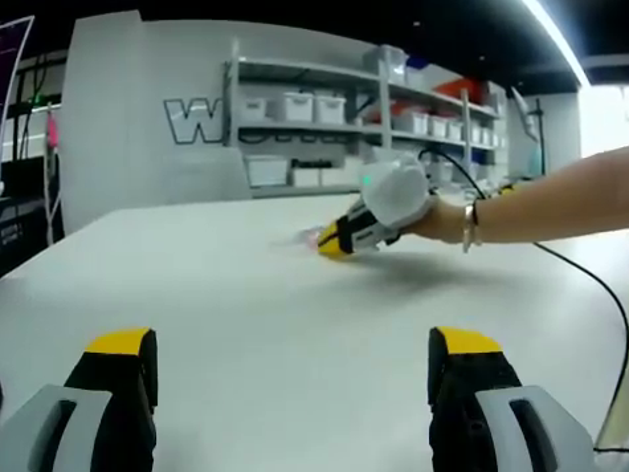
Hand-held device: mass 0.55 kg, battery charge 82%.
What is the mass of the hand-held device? 0.55 kg
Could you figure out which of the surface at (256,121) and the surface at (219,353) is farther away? The surface at (256,121).
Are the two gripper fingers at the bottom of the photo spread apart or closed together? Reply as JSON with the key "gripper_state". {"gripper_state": "spread apart"}
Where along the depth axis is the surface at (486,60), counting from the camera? 333.0 cm.
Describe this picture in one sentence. A person's arm reaches in from the right, holding a white, black and yellow gripper device down on a large white table, with shelves of white bins against the wall behind and two yellow-tipped gripper fingers in the foreground.
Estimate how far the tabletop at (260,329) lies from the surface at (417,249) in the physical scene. 30.8 cm.
